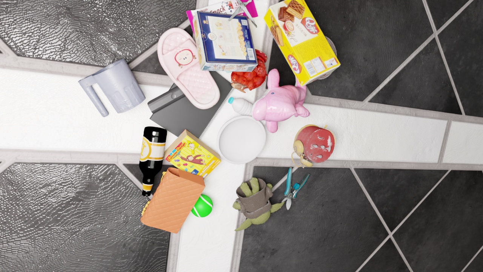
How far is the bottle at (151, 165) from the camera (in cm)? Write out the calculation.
Edges: (156, 126), (146, 196)
Real span ≈ 18.3 cm
Span in pixels = √((156 - 146)² + (196 - 126)²) = 71 px
Focal length ≈ 350 px
Distance = focal length × real span / span in pixels = 350 × 18.3 / 71 = 90.2 cm
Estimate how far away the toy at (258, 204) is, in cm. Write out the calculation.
Edges: (255, 177), (255, 224)
Real span ≈ 14.4 cm
Span in pixels = 224 - 177 = 47 px
Distance = focal length × real span / span in pixels = 350 × 14.4 / 47 = 107.2 cm
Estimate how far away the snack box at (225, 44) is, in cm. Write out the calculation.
Edges: (195, 40), (252, 40)
Real span ≈ 14.5 cm
Span in pixels = 252 - 195 = 57 px
Distance = focal length × real span / span in pixels = 350 × 14.5 / 57 = 89.0 cm
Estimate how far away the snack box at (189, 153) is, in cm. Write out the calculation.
Edges: (173, 142), (211, 171)
Real span ≈ 13.2 cm
Span in pixels = √((211 - 173)² + (171 - 142)²) = 48 px
Distance = focal length × real span / span in pixels = 350 × 13.2 / 48 = 96.2 cm
